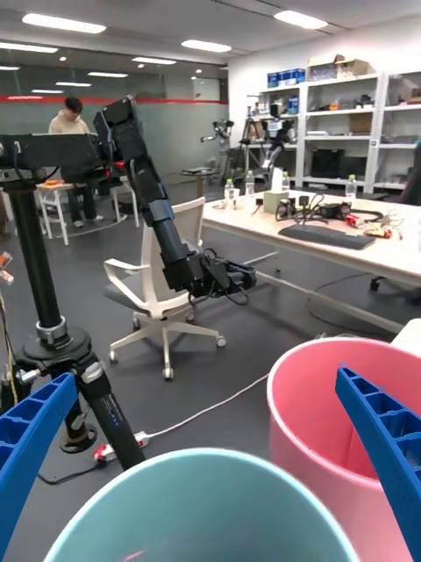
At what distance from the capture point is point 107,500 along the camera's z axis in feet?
0.692

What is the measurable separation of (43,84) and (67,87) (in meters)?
0.396

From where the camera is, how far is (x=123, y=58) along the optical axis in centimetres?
634.8

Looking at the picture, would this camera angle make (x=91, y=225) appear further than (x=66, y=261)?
Yes

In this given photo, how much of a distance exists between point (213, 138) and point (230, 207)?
18.277ft

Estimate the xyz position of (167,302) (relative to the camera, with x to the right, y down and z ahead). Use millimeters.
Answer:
(-220, 106, 1849)

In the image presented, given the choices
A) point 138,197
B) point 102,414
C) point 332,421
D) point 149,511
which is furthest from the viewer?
point 102,414

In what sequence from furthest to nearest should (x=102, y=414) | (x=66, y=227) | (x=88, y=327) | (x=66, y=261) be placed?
(x=66, y=227) > (x=66, y=261) > (x=88, y=327) > (x=102, y=414)

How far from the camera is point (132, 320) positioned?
2.423m

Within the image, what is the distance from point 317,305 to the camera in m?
2.573

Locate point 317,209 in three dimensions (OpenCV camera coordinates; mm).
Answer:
(645, -437, 2051)

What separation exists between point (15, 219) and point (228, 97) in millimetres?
8215

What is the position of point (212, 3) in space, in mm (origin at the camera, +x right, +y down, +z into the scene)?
(50, -3857, 4721)

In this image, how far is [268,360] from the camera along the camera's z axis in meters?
1.999

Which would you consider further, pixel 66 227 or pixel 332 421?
pixel 66 227

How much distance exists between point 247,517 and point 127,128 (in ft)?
1.449

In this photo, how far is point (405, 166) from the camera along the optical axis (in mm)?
6044

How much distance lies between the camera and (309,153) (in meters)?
7.040

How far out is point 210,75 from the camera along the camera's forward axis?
725.9cm

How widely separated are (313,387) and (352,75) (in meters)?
7.147

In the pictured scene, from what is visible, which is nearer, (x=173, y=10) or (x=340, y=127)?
(x=173, y=10)

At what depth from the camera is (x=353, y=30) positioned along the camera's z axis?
5.944 metres

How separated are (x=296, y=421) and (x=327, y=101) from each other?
745.5cm
